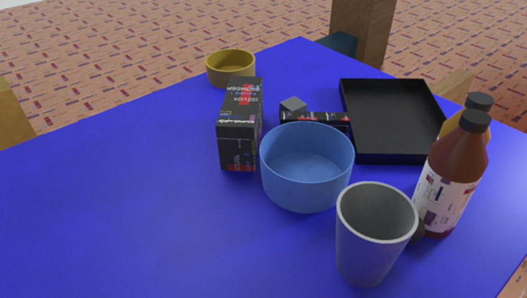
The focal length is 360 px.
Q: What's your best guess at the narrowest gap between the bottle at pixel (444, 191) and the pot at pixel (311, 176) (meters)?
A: roughly 0.090 m
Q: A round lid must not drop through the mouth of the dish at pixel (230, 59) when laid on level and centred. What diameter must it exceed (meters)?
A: roughly 0.106 m
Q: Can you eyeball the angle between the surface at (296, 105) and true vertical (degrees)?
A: roughly 89 degrees
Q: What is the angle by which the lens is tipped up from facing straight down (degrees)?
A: roughly 49 degrees
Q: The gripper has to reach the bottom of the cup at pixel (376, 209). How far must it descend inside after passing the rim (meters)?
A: roughly 0.108 m
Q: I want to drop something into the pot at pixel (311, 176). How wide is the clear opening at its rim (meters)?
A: roughly 0.139 m
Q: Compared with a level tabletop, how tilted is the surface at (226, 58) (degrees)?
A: roughly 87 degrees
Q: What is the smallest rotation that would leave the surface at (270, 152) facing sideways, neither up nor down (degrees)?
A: roughly 4 degrees
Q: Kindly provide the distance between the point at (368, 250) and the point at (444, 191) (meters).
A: roughly 0.139 m
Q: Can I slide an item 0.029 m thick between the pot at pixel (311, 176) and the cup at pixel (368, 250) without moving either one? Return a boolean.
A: true
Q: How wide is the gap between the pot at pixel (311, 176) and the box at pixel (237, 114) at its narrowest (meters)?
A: roughly 0.011 m
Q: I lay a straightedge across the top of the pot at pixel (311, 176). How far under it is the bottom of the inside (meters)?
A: roughly 0.065 m
